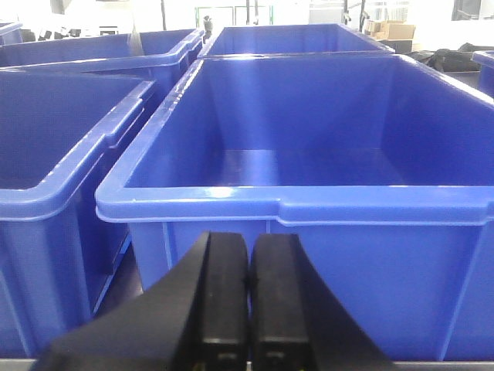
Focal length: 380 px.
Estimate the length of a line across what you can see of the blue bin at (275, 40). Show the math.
Physical span ≈ 35.4 cm
Endpoints: (207, 42), (371, 38)
Span in the image = sqrt((371 - 207)^2 + (42 - 38)^2) = 164 px
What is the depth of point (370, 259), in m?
0.265
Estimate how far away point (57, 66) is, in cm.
56.3
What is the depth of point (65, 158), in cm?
30.5
